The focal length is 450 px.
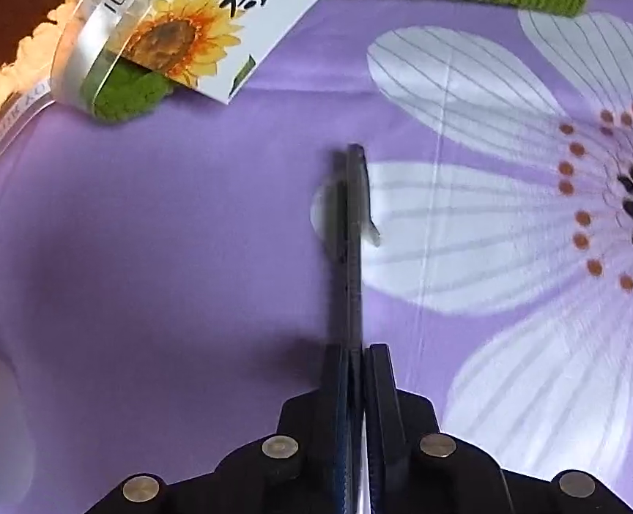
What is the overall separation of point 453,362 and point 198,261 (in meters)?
0.091

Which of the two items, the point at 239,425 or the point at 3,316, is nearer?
the point at 239,425

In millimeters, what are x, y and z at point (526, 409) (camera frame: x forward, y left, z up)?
(119, -61, -46)

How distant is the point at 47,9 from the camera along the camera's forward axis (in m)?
0.181

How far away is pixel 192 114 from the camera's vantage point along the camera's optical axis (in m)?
0.178

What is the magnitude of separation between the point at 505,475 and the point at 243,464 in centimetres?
4.9

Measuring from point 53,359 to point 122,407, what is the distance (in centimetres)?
3.7

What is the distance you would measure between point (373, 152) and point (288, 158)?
31 millimetres

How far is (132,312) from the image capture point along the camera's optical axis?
15.0cm

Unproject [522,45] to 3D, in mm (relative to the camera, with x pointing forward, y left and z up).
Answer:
(169, -90, 94)

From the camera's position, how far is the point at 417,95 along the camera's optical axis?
0.166 metres

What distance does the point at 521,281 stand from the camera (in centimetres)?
13.3

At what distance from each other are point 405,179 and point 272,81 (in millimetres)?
72

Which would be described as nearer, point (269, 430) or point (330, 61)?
point (269, 430)

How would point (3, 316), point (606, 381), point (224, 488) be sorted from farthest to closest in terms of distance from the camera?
1. point (3, 316)
2. point (606, 381)
3. point (224, 488)

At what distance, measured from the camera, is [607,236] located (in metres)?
0.133

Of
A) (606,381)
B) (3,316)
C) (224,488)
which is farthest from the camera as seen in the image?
(3,316)

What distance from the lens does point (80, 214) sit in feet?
0.556

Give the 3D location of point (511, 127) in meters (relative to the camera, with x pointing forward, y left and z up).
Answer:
(0.154, -0.073, 0.049)

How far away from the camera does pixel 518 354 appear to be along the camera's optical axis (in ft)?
0.411

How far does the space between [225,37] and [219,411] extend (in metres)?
0.137

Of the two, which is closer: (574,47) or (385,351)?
(385,351)

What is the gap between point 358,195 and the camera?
0.489 ft
